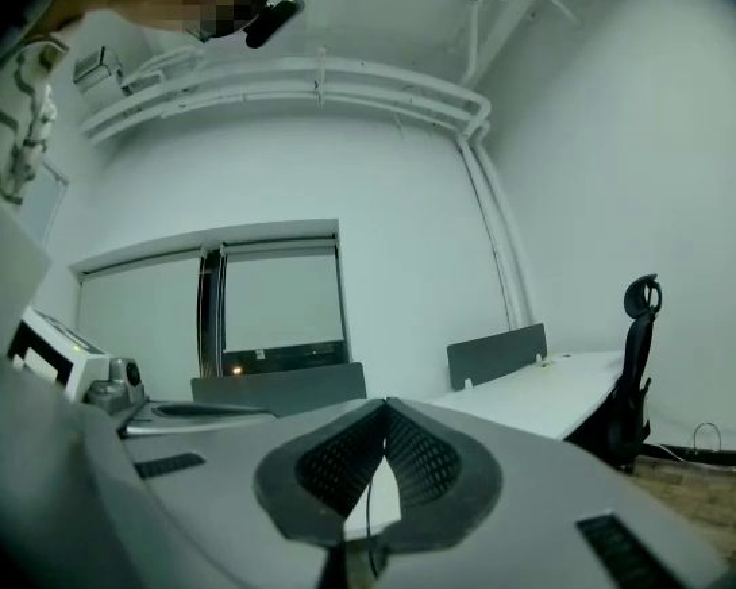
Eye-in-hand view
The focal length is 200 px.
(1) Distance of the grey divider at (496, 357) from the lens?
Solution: 0.980 meters
